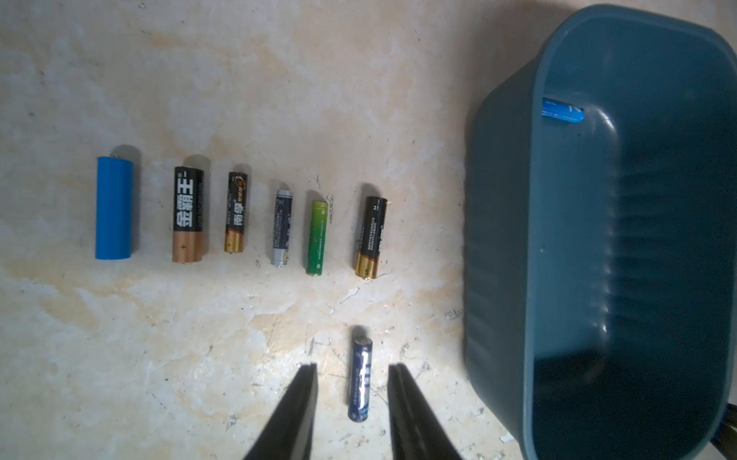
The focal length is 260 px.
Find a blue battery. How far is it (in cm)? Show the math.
Pixel: (113, 168)
Opposite edges: (112, 259), (115, 157)
Apparent span = √((115 - 112)² + (259 - 157)²) = 102 px
Real span ≈ 4.8 cm
Depth = focal length · real span / apparent span = 260 · 4.8 / 102 = 12.2 cm
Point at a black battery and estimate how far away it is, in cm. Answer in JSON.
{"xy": [362, 342], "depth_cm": 16.7}
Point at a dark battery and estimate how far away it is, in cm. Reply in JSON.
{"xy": [236, 178], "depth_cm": 14.4}
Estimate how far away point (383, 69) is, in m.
0.17
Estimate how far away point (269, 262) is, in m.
0.16
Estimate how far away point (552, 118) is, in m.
0.20
